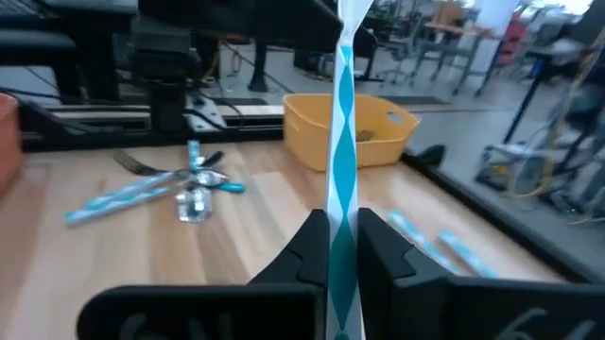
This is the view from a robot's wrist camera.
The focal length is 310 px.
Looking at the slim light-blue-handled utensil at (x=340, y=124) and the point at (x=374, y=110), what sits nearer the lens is the slim light-blue-handled utensil at (x=340, y=124).
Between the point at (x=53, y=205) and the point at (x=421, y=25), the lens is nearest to the point at (x=53, y=205).
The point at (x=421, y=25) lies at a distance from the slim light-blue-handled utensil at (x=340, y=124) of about five hundred twenty-seven centimetres.
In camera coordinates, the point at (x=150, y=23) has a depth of thirty-eight centimetres.
